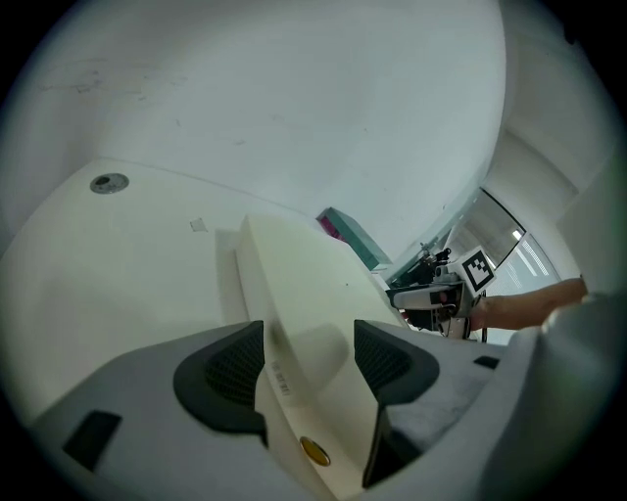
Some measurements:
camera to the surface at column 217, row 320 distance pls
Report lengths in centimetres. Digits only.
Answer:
12.7
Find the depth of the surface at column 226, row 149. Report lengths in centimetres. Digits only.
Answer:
23.7
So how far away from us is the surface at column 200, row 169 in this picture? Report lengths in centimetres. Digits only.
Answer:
23.7
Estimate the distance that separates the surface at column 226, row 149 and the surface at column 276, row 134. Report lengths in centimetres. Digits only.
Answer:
10.8
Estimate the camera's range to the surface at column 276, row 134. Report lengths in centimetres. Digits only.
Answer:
26.1
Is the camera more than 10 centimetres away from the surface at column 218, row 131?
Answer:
Yes.
